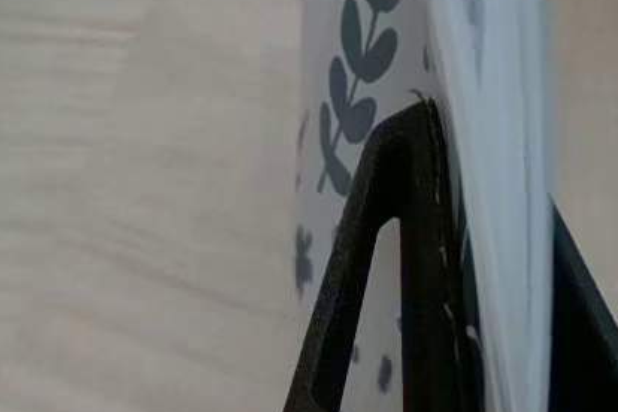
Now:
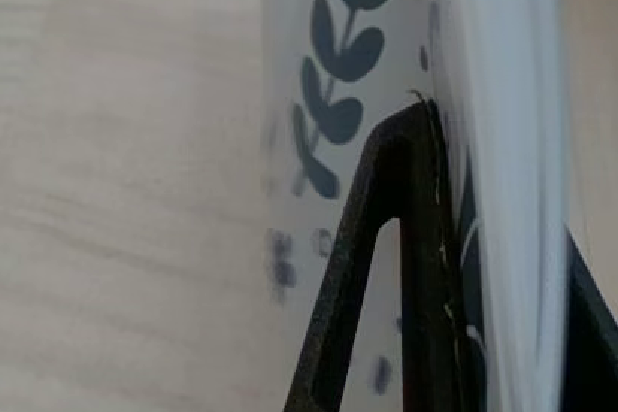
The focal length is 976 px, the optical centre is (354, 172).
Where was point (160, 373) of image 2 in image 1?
[218, 401]
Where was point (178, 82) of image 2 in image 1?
[250, 118]
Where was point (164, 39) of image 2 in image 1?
[239, 75]
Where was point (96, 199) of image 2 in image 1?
[167, 230]
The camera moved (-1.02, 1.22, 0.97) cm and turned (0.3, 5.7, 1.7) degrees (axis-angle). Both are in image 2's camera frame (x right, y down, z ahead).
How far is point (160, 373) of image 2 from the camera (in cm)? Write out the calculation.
In image 1: (218, 401)
Lens distortion: small
Corrected for the turn = (218, 401) rotated by (-0.3, -5.7, -1.7) degrees = (124, 416)
Parallax in y = 416 - 373 = 43 px
Pixels from centre = 416 - 172 = 244 px
Depth = (focal length * move down - pixels from centre * move ahead) / parallax = (976 * 1.22 - 244 * 0.97) / 43 = (1190.72 - 236.68) / 43 = 954.04 / 43 = 22.2 cm
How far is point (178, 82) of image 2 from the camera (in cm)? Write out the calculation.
In image 1: (250, 118)
Lens distortion: small
Corrected for the turn = (250, 118) rotated by (-0.3, -5.7, -1.7) degrees = (149, 127)
Parallax in y = 127 - 82 = 45 px
Pixels from centre = 127 - 172 = -45 px
Depth = (focal length * move down - pixels from centre * move ahead) / parallax = (976 * 1.22 - (-45) * 0.97) / 45 = (1190.72 - (-43.65)) / 45 = 1234.37 / 45 = 27.4 cm
